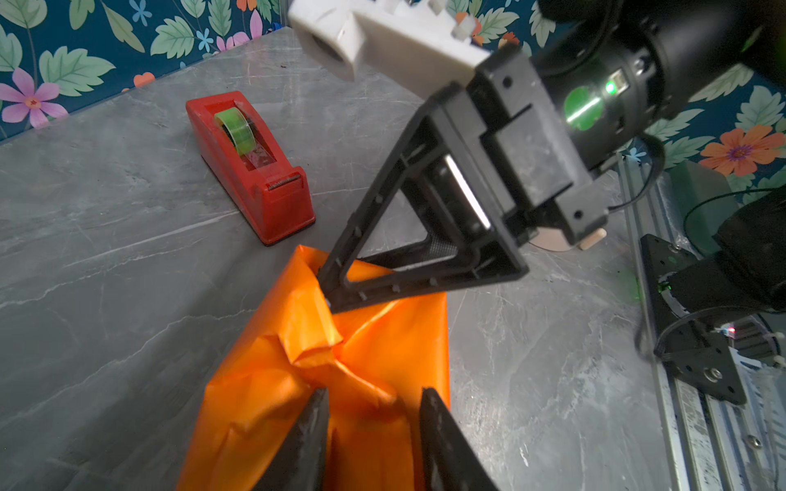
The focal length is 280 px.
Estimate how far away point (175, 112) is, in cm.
36.8
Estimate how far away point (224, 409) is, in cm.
9.1
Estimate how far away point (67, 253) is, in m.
0.24
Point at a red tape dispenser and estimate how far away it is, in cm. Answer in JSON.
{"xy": [266, 186], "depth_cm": 23.6}
